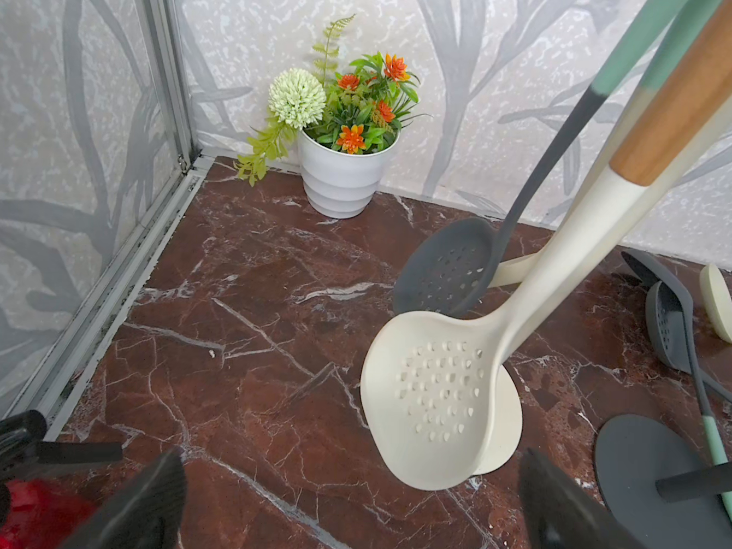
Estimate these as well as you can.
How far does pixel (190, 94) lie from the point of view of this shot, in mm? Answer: Approximately 512mm.
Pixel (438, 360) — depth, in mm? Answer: Somewhere near 265mm.
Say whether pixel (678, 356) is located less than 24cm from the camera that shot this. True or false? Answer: False.
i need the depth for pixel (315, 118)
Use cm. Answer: I'd say 40.9cm.
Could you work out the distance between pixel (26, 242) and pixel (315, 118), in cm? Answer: Roughly 30.4cm.
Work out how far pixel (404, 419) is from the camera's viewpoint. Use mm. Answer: About 278mm.
